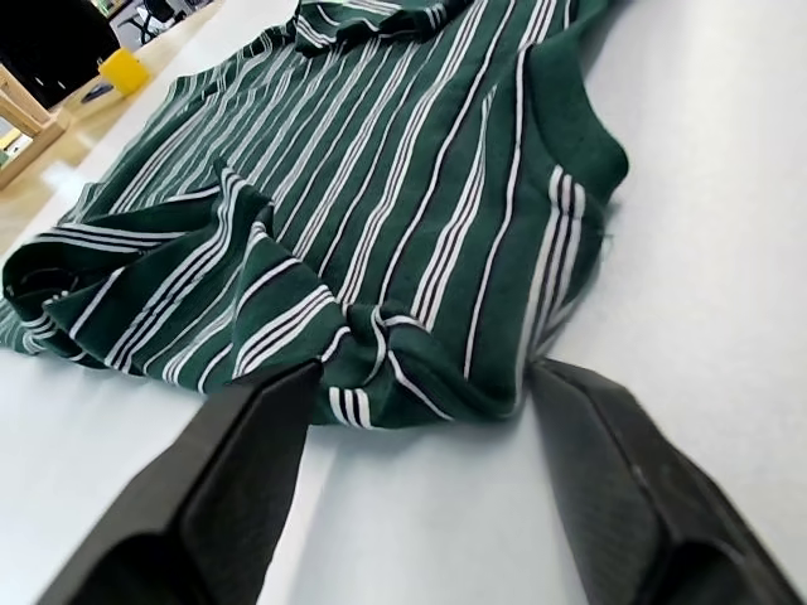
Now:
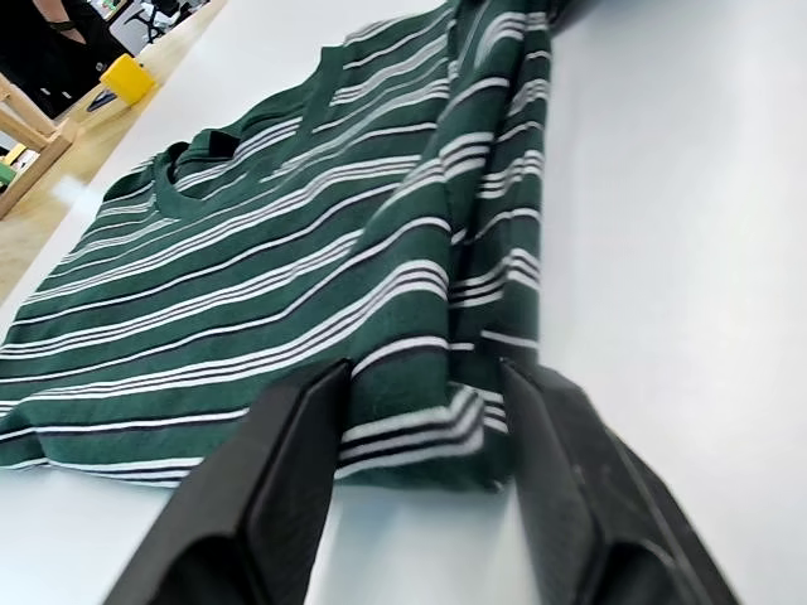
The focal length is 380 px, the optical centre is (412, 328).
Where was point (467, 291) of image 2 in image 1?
moved
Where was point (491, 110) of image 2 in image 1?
moved
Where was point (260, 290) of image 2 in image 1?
moved
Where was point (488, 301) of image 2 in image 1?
moved
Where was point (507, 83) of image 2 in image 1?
moved
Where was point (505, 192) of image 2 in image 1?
moved
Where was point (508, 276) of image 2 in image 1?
moved
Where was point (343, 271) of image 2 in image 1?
moved
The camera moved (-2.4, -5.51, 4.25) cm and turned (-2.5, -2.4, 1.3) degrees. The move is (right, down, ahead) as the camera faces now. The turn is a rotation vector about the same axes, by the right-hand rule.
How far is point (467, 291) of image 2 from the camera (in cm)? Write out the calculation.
Match in image 1: it moved, so can't triangulate
Estimated depth ~ 11.6 cm
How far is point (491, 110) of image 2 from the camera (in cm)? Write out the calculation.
Match in image 1: it moved, so can't triangulate
Estimated depth ~ 13.5 cm
